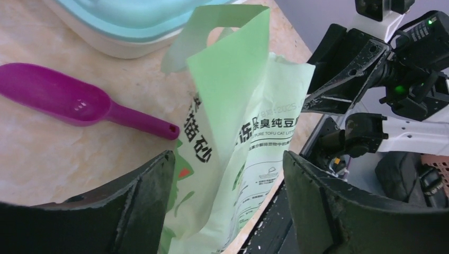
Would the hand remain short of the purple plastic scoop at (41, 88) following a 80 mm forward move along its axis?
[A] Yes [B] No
A
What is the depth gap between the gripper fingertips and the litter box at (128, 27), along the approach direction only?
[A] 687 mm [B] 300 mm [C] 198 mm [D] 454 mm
C
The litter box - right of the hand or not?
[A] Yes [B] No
B
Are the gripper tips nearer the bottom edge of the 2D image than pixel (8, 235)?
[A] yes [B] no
B
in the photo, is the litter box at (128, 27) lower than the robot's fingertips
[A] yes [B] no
B
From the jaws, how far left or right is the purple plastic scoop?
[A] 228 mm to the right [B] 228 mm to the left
B
